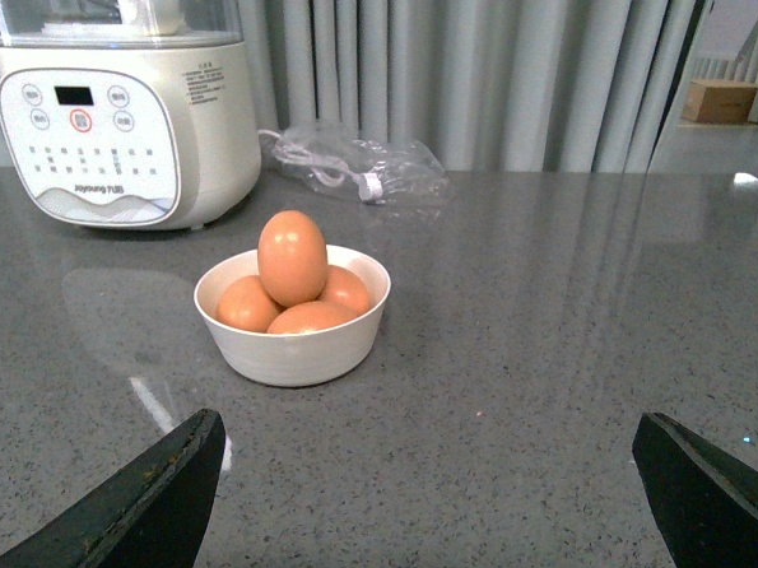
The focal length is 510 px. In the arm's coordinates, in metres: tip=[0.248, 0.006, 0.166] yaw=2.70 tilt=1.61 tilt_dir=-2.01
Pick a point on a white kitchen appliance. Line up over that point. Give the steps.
White kitchen appliance: at (122, 116)
Going straight down, the gripper lands: below the picture
Gap right in the picture ≈ -0.218 m
Gap up in the picture ≈ 0.360 m
Picture right, in the arm's axes = (cos(yaw), sin(yaw)) = (cos(2.70), sin(2.70)) = (-0.904, 0.427)
Picture up, in the arm's axes = (-sin(yaw), cos(yaw)) = (-0.427, -0.904)
Move = gap right × picture right + gap up × picture up = -0.218 × (-0.904, 0.427) + 0.360 × (-0.427, -0.904) = (0.043, -0.419) m
Goal = tip + move = (0.248, 0.006) + (0.043, -0.419) = (0.291, -0.413) m
Length of the move = √(0.043² + (-0.419)²) = 0.421 m
Lined up to begin with (within 0.02 m)? 0.421 ≥ 0.02, so no
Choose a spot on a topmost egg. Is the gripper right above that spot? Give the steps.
Topmost egg: at (292, 256)
Going straight down, the gripper lands: below the picture
Gap right in the picture ≈ -0.060 m
Gap up in the picture ≈ 0.196 m
Picture right, in the arm's axes = (cos(yaw), sin(yaw)) = (cos(2.70), sin(2.70)) = (-0.904, 0.427)
Picture up, in the arm's axes = (-sin(yaw), cos(yaw)) = (-0.427, -0.904)
Move = gap right × picture right + gap up × picture up = -0.060 × (-0.904, 0.427) + 0.196 × (-0.427, -0.904) = (-0.029, -0.203) m
Goal = tip + move = (0.248, 0.006) + (-0.029, -0.203) = (0.219, -0.197) m
Length of the move = √((-0.029)² + (-0.203)²) = 0.205 m
Lined up (within 0.02 m)? 0.205 ≥ 0.02, so no
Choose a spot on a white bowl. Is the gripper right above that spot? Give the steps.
White bowl: at (294, 349)
Going straight down, the gripper lands: below the picture
Gap right in the picture ≈ -0.055 m
Gap up in the picture ≈ 0.152 m
Picture right, in the arm's axes = (cos(yaw), sin(yaw)) = (cos(2.70), sin(2.70)) = (-0.904, 0.427)
Picture up, in the arm's axes = (-sin(yaw), cos(yaw)) = (-0.427, -0.904)
Move = gap right × picture right + gap up × picture up = -0.055 × (-0.904, 0.427) + 0.152 × (-0.427, -0.904) = (-0.015, -0.161) m
Goal = tip + move = (0.248, 0.006) + (-0.015, -0.161) = (0.233, -0.155) m
Length of the move = √((-0.015)² + (-0.161)²) = 0.162 m
Lined up (within 0.02 m)? 0.162 ≥ 0.02, so no
